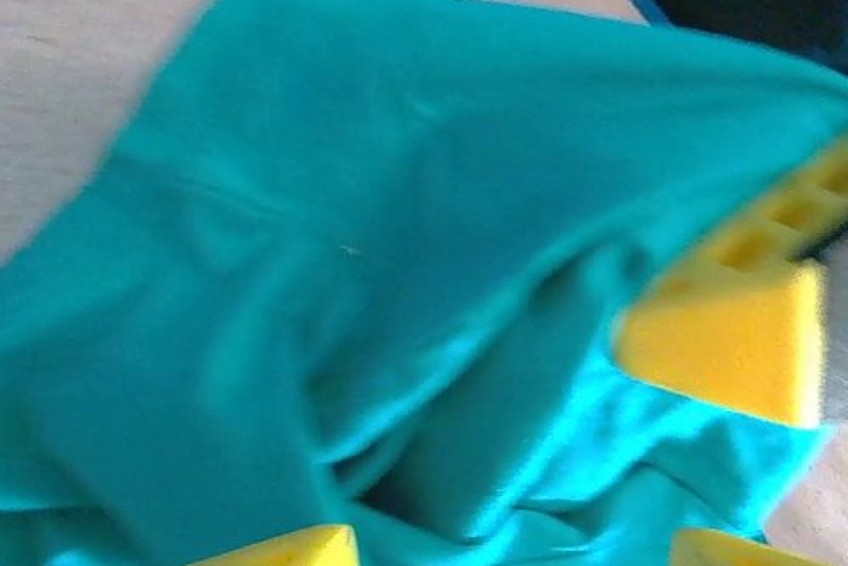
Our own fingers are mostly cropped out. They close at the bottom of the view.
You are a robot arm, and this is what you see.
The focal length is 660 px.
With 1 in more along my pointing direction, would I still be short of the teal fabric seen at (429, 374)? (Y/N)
Y
